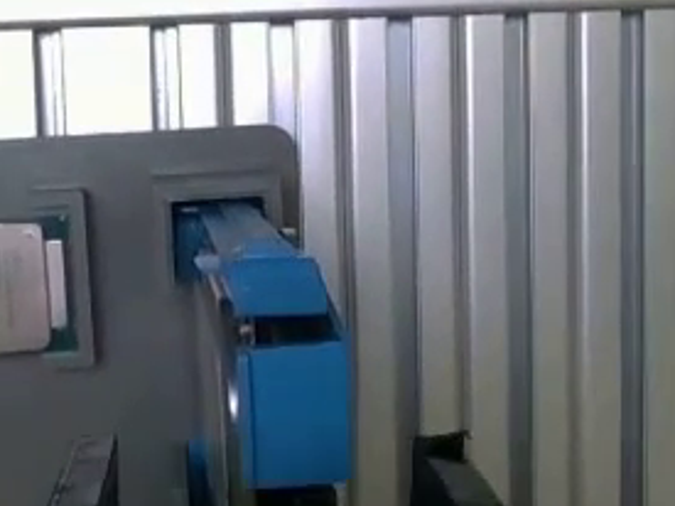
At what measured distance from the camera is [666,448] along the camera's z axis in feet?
1.208

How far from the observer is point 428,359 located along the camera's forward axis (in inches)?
13.75

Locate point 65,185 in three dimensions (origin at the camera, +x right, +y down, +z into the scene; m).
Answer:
(-0.091, -0.022, 0.310)

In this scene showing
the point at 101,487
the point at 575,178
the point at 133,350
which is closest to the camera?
the point at 101,487

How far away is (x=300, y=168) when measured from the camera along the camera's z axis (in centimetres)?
33.2

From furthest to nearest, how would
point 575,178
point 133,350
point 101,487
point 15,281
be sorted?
point 575,178, point 133,350, point 15,281, point 101,487

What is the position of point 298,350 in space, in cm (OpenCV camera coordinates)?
(-0.8, 1.7, 17.6)

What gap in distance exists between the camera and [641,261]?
0.357m

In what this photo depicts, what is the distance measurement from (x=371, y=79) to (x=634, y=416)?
0.501 ft

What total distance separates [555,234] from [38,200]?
0.586 feet

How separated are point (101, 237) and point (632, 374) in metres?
0.194

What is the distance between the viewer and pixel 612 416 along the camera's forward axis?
36.3 centimetres

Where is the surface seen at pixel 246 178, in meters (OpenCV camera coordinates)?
(-0.030, -0.025, 0.315)

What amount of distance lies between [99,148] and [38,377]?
81 mm

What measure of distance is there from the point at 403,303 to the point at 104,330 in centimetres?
10.4

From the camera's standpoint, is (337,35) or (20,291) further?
(337,35)

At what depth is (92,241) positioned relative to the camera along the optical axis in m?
0.315

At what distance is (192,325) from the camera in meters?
0.326

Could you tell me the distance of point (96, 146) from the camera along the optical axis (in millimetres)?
312

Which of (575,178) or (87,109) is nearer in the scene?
(87,109)

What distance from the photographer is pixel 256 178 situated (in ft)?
1.033

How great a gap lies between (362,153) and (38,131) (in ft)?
0.365

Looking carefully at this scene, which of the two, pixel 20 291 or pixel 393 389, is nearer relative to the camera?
pixel 20 291
